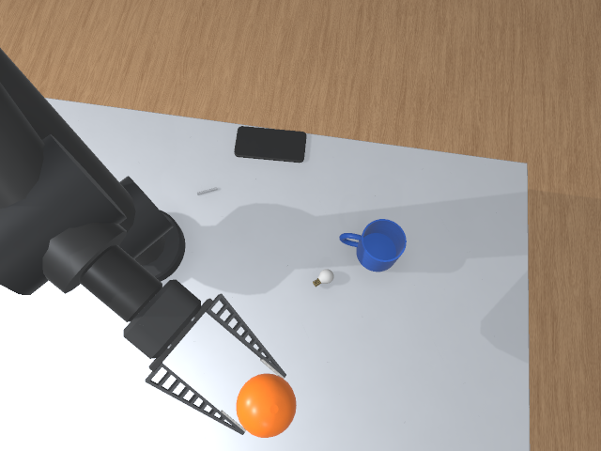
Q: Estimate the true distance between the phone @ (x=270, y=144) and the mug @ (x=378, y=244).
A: 29.3 centimeters.
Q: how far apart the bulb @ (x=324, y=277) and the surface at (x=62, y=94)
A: 178.6 centimeters.
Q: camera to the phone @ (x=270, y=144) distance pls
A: 93.5 centimeters.
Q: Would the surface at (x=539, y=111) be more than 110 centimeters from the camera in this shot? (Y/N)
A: Y.
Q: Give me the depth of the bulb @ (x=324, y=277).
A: 83.3 centimeters.
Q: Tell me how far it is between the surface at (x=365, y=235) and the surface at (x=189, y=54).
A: 162.9 centimeters.
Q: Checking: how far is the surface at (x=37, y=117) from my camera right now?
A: 47.7 centimeters.
